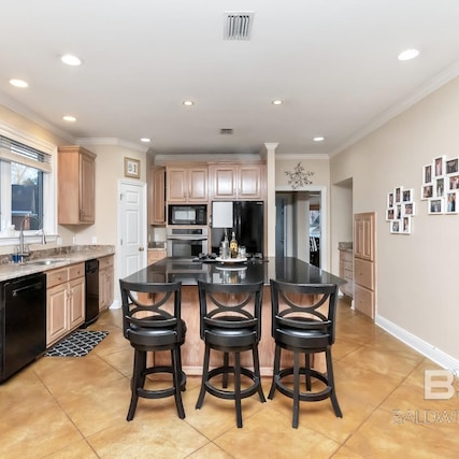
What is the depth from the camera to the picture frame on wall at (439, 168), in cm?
287.7
